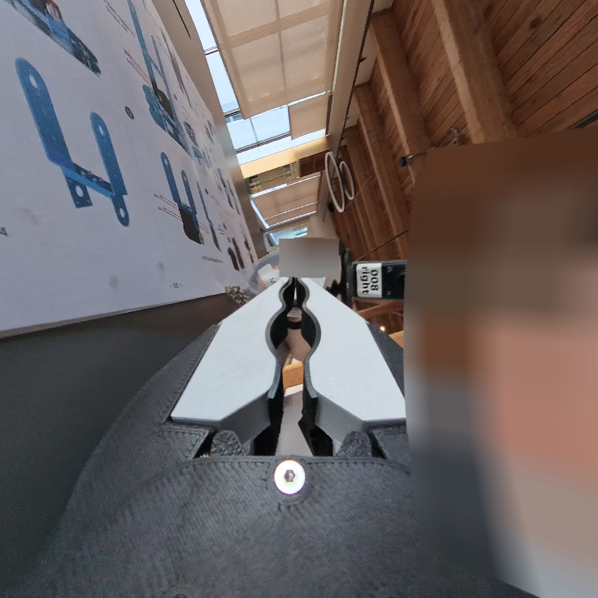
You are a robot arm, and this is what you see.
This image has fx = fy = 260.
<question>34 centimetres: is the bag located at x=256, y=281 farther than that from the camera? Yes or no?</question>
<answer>no</answer>
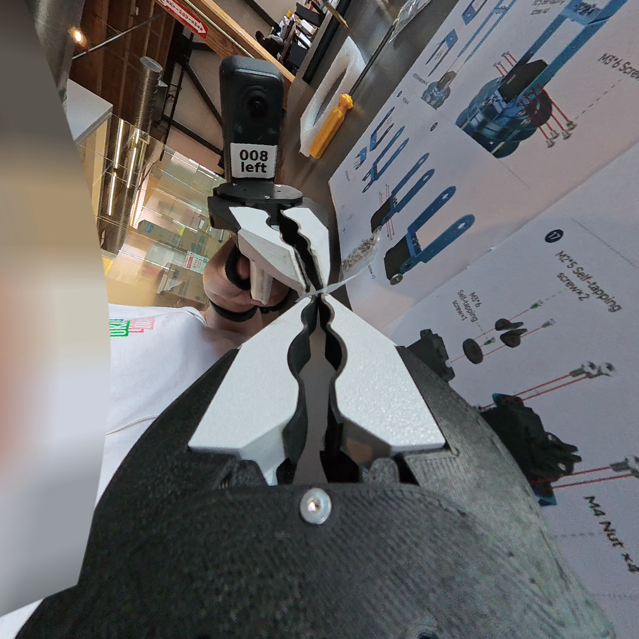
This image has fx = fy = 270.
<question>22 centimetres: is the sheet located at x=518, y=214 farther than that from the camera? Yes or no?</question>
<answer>no</answer>
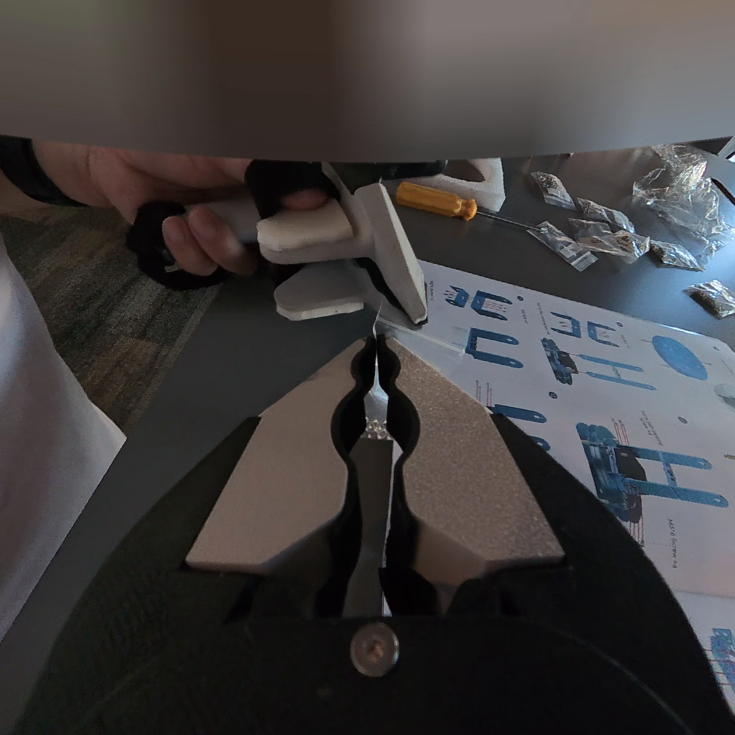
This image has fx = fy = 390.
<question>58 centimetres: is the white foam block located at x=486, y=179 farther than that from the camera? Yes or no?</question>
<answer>no</answer>
